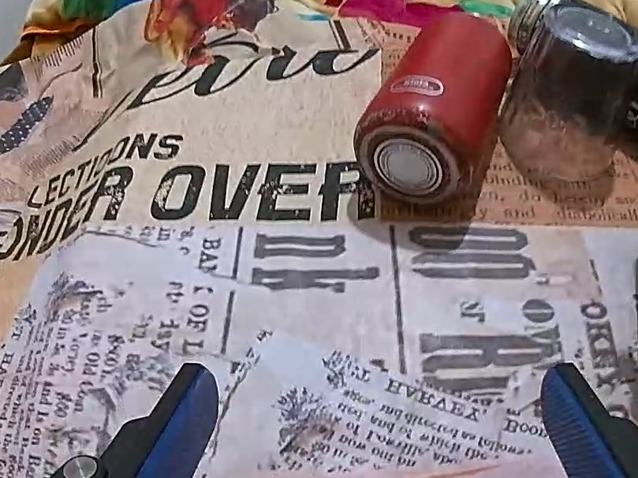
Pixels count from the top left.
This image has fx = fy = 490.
Prompt: Quick one: is the red bottle at (x=424, y=134) under 100 mm wide?
A) No
B) Yes
Response: B

Prompt: Which sits in front relative to the camera, the newspaper-print cloth at (x=143, y=199) or the red bottle at (x=424, y=134)?
A) the newspaper-print cloth
B) the red bottle
Response: B

